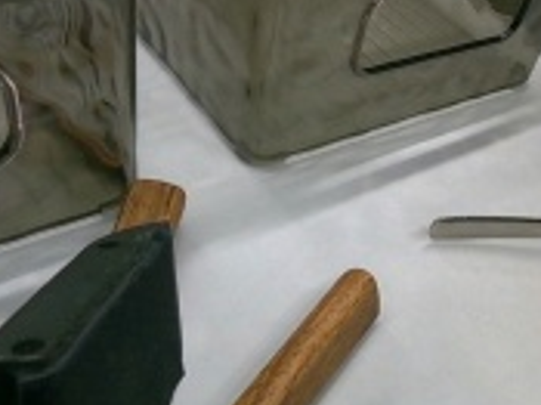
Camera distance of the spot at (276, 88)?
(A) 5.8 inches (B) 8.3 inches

(B) 8.3 inches

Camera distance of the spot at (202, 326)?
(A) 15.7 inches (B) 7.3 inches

(B) 7.3 inches

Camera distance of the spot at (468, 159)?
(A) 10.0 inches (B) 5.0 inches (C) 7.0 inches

(A) 10.0 inches

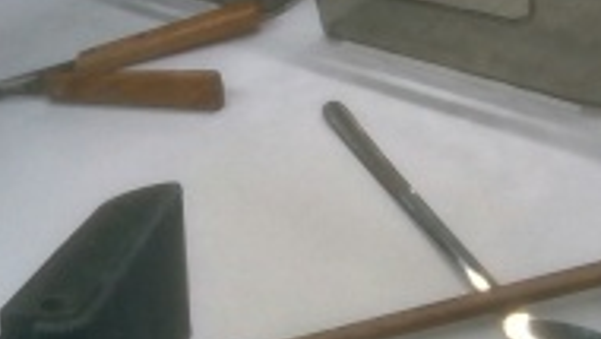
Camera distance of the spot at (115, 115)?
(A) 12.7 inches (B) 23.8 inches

(A) 12.7 inches

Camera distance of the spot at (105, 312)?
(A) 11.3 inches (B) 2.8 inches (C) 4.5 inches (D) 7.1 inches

(B) 2.8 inches

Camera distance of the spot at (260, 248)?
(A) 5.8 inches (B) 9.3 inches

(B) 9.3 inches

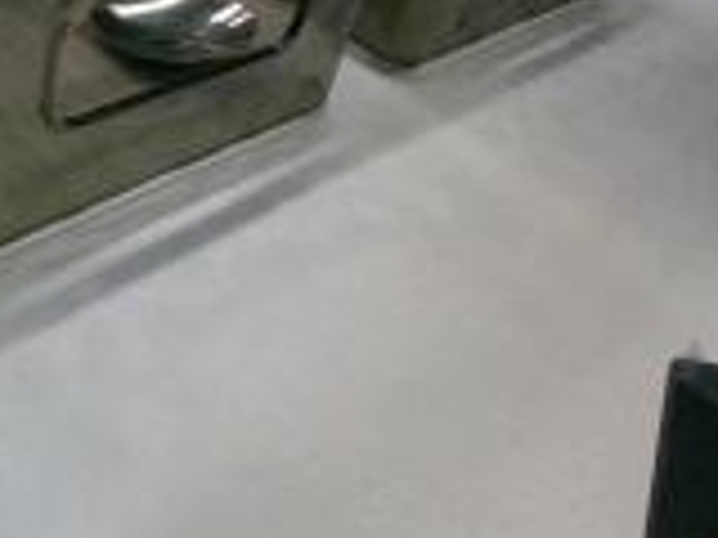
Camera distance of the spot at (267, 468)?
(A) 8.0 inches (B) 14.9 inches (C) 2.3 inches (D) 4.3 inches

(A) 8.0 inches

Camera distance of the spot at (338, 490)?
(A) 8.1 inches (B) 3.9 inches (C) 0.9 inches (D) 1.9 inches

(A) 8.1 inches

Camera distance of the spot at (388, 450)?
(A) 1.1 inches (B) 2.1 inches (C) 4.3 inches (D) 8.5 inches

(D) 8.5 inches

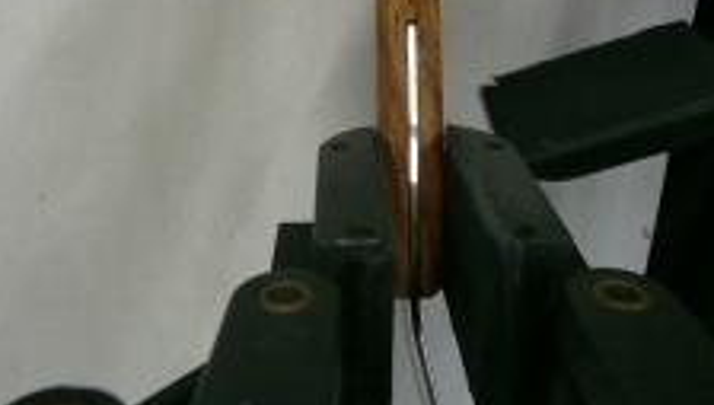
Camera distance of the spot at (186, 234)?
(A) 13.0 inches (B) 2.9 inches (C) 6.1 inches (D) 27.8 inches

(C) 6.1 inches

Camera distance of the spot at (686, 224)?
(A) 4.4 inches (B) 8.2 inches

(B) 8.2 inches

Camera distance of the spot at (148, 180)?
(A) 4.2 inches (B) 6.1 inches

(B) 6.1 inches

